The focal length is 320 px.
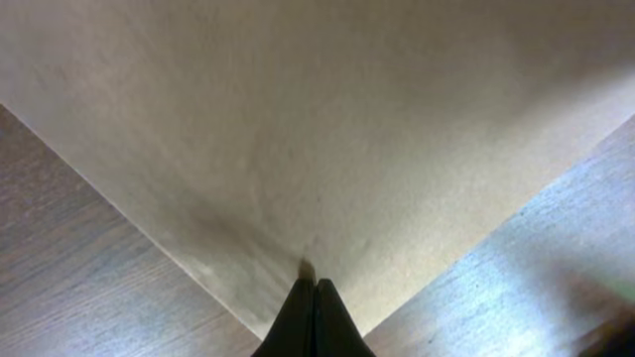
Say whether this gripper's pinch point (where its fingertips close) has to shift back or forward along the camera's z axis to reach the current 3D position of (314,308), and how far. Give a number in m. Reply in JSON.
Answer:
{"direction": "back", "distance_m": 0.021}

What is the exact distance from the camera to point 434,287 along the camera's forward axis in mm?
243

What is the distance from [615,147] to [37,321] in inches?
16.13

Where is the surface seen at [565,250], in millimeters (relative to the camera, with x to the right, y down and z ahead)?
(207, 60, 267)

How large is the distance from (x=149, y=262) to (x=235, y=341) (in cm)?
7.9

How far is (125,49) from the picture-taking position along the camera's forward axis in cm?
13.4

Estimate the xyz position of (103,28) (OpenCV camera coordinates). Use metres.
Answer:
(-0.088, -0.062, 0.131)

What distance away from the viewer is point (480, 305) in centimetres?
26.0

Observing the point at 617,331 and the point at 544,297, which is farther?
the point at 617,331

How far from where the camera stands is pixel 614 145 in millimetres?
249

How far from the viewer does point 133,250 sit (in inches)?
7.11

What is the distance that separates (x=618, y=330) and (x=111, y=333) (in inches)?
17.46

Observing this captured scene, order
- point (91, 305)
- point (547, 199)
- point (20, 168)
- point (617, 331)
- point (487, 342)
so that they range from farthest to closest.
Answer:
point (617, 331) → point (487, 342) → point (547, 199) → point (91, 305) → point (20, 168)

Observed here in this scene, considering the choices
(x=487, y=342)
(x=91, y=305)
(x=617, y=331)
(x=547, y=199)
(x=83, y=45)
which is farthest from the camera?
(x=617, y=331)

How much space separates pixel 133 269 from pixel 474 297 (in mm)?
246

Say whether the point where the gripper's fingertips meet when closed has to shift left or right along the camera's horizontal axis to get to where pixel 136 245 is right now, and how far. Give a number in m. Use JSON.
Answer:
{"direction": "left", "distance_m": 0.101}

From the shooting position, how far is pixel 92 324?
18.7 cm

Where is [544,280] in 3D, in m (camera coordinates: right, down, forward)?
(0.192, 0.086, 0.271)

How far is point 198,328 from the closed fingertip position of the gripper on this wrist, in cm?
14.6

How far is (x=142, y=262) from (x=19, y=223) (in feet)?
0.201

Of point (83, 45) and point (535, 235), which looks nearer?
point (83, 45)

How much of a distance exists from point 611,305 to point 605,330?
29 mm

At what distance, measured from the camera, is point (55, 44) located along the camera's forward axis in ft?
0.426

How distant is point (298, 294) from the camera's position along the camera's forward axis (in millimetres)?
81

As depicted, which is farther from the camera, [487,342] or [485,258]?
[487,342]

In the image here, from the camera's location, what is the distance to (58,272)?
0.571 feet

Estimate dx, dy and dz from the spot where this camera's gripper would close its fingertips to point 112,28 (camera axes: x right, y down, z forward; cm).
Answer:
(-8.4, -9.6, 3.6)
